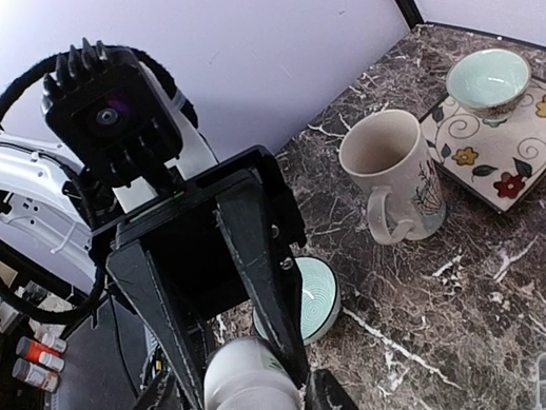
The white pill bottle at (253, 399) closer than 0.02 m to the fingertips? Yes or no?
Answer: yes
